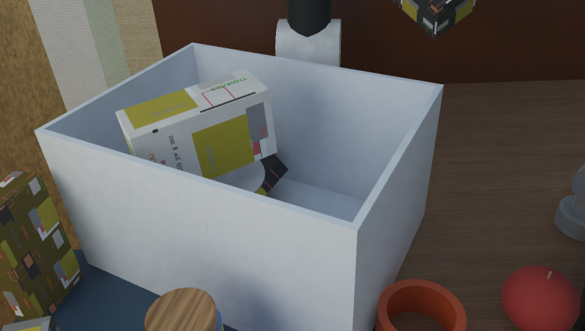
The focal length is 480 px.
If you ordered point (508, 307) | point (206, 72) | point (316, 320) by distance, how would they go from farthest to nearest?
point (206, 72) → point (508, 307) → point (316, 320)

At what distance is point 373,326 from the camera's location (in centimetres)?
57.5

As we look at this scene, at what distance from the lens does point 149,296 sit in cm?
62.9

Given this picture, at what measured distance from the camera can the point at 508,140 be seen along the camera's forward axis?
902 millimetres

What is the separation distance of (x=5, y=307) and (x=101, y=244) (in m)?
0.45

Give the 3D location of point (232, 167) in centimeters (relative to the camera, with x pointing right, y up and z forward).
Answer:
(-7.5, -0.3, 60.4)

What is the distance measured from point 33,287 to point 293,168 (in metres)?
0.41

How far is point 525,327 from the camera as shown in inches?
21.18

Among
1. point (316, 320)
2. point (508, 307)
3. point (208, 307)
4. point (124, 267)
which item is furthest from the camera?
point (124, 267)

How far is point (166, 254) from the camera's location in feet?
1.86

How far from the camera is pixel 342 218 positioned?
28.96 inches

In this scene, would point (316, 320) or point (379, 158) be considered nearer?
point (316, 320)

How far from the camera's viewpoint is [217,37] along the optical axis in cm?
104.8

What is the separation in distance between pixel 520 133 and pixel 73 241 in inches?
41.31

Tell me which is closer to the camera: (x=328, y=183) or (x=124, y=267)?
(x=124, y=267)

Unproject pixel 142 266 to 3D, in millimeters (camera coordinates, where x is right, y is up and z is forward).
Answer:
(-191, -129, 610)

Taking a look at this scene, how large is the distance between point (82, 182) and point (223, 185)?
0.21 metres

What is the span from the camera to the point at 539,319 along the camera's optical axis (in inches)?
20.55

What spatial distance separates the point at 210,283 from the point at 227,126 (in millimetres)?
184

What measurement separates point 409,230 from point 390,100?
7.00 inches

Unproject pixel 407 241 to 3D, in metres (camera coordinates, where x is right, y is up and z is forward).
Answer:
(0.156, -0.104, 0.652)

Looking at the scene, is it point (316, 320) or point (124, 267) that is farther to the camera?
point (124, 267)

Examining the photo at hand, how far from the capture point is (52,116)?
1.11m
